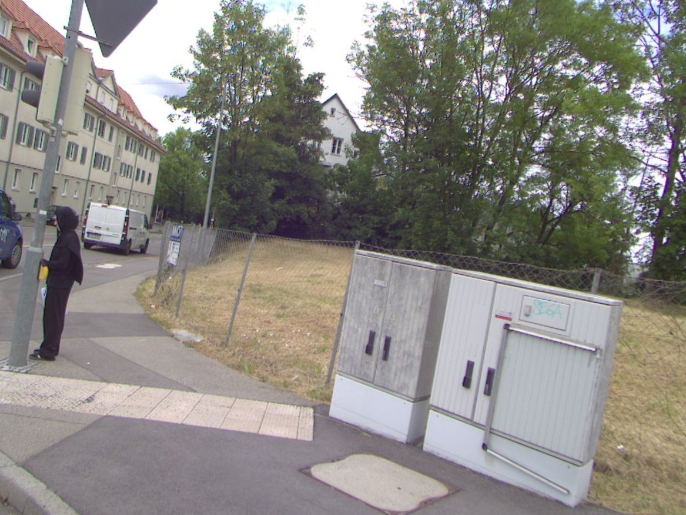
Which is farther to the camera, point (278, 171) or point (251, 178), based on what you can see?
point (278, 171)

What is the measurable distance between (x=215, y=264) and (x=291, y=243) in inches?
197

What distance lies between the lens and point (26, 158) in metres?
37.8

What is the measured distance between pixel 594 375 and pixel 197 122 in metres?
30.9

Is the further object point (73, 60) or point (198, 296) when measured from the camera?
point (198, 296)

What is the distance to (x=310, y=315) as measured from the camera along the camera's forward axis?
10.1 m

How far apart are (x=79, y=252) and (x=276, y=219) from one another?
24.0m

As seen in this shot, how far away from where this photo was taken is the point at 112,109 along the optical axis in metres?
56.4

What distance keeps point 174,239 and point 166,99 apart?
18565 mm

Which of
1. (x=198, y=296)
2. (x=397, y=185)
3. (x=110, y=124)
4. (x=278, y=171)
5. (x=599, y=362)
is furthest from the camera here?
(x=110, y=124)

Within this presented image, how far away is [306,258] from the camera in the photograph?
2487 cm

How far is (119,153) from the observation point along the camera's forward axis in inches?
2333

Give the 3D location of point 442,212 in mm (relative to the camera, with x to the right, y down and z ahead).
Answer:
(4498, -1981, 27130)

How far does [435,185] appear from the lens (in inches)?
1059

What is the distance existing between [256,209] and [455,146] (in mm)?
9596

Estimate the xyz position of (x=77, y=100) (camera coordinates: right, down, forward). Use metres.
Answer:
(-2.70, -1.53, 5.63)

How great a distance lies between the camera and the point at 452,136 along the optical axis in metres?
26.9

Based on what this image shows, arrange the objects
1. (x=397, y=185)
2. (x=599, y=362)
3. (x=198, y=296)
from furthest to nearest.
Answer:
(x=397, y=185), (x=198, y=296), (x=599, y=362)

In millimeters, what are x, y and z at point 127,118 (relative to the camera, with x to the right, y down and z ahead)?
(-24693, -15288, 63840)

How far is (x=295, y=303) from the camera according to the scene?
36.1 feet

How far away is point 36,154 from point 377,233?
25055 millimetres

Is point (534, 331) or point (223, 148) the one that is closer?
point (534, 331)

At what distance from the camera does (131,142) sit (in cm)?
6381
